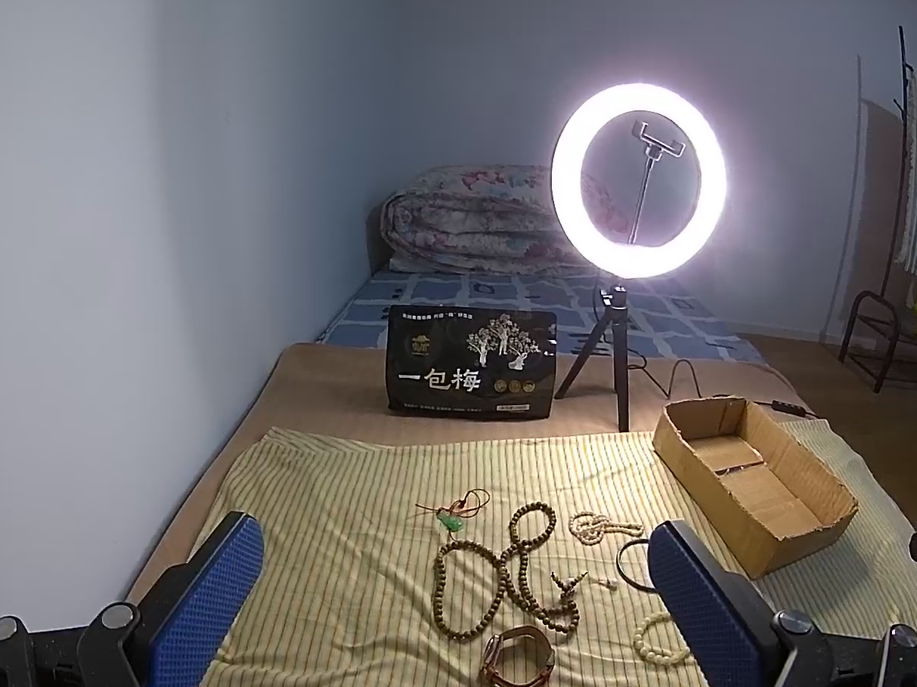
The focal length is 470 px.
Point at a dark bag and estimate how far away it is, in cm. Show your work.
Pixel: (468, 362)
Edge pixels: (386, 357), (556, 366)
Size in pixels = sqrt((556 - 386)**2 + (366 - 357)**2) = 170 px
Physical size ~ 23.7 cm
Distance = focal length * physical size / size in pixels = 470 * 23.7 / 170 = 65.5 cm
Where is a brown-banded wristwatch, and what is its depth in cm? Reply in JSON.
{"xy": [488, 672], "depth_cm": 31.6}
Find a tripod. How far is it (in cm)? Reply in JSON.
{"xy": [614, 300], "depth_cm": 61.0}
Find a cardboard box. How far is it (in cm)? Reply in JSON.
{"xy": [761, 488], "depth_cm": 50.0}
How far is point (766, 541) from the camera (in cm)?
36.0
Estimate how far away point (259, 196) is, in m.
0.66
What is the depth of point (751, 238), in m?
1.71
